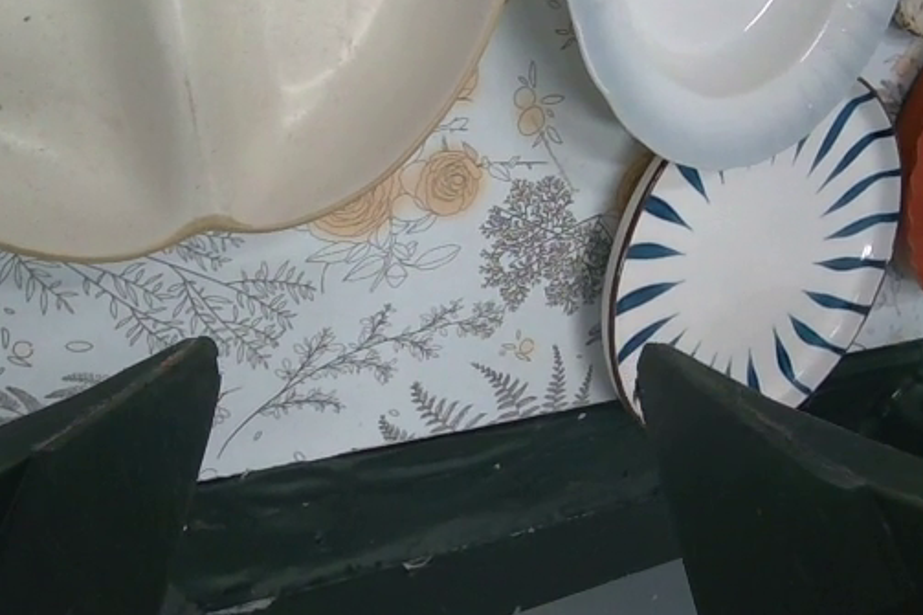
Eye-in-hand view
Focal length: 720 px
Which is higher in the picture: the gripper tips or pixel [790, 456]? the gripper tips
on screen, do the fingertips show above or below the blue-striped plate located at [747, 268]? below
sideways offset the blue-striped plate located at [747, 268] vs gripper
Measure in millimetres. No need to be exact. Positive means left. -163
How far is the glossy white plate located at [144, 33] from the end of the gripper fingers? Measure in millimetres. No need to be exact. 118
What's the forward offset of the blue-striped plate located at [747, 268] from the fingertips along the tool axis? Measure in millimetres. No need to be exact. 158
